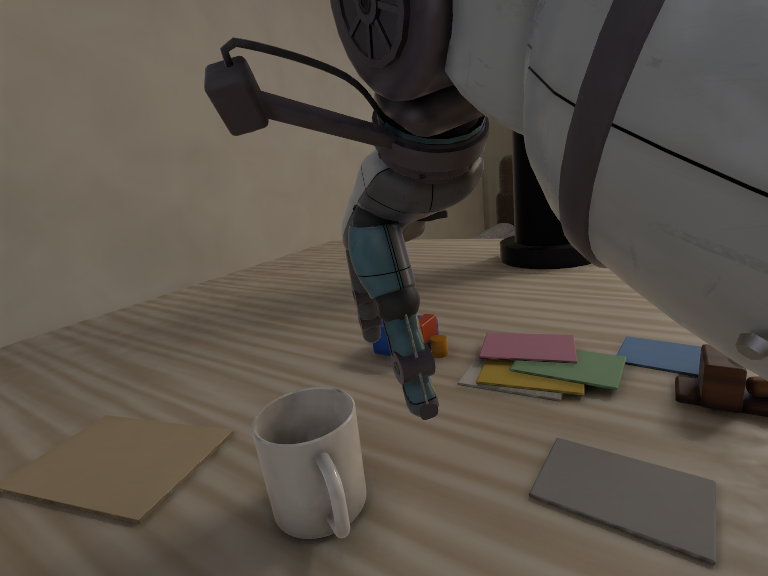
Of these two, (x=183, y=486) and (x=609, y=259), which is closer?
(x=609, y=259)

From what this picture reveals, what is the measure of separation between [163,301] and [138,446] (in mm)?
783

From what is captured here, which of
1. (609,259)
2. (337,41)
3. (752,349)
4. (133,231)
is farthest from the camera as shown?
(337,41)

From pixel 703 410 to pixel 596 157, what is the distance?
498 mm

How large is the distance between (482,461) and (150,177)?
76.70 inches

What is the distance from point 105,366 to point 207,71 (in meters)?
0.79

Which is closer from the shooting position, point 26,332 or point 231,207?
point 26,332

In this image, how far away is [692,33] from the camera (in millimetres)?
69

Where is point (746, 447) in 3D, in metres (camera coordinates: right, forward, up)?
(0.341, 0.395, -0.150)

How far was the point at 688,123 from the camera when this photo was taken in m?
0.07

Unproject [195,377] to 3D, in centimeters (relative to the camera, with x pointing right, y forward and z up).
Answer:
(-30.8, 68.5, -14.6)

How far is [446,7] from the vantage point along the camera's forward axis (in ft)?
0.47

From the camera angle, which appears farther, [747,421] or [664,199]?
[747,421]

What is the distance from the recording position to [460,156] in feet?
0.72

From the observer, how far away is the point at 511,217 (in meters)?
3.02

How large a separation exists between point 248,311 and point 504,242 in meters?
0.71

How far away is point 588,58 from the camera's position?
0.09 m

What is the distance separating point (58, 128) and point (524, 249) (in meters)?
1.73

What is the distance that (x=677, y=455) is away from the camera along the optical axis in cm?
39.5

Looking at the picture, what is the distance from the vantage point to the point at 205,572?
0.33m

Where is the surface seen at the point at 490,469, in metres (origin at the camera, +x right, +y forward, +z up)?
(0.103, 0.406, -0.176)

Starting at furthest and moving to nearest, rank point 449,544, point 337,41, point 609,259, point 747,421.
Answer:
point 337,41
point 747,421
point 449,544
point 609,259

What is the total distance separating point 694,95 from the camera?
70 millimetres
